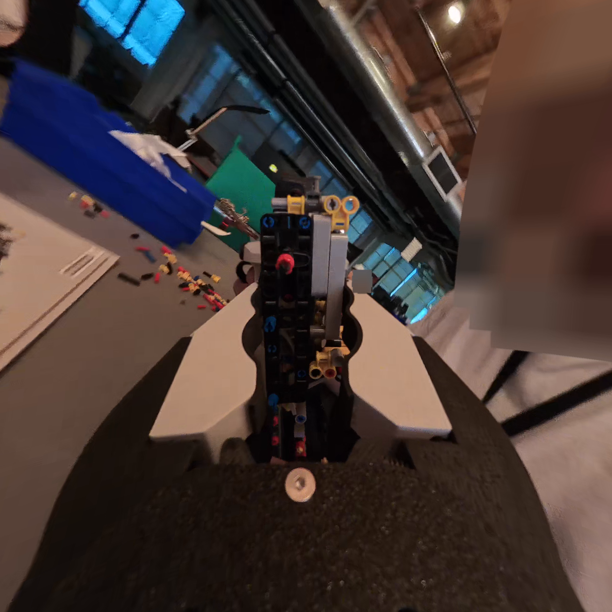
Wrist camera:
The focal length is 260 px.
[request] Which is closer to where the photo was taken from, pixel (71, 373) or pixel (294, 56)?
[reply] pixel (71, 373)
[request] Which is closer to where the photo was taken from, pixel (566, 376) or pixel (325, 95)?
[reply] pixel (566, 376)
[request] Which is closer to where the photo was taken from, pixel (352, 250) or pixel (565, 426)?
[reply] pixel (565, 426)
[request] Pixel (333, 272) is how far from the camera in meters? Leave out the unit.
[reply] 0.124
[request] Can you measure pixel (325, 95) to pixel (71, 373) in meters? Leave out the unit.
[reply] 6.072
[request] Let me check the distance from pixel (566, 376) to pixel (565, 426). In meters, please. Leave out the unit.
[reply] 0.042
[request] Find the real distance, not the image one, between pixel (352, 250) and pixel (333, 272). In meters, please. Leave out the unit.
[reply] 1.294
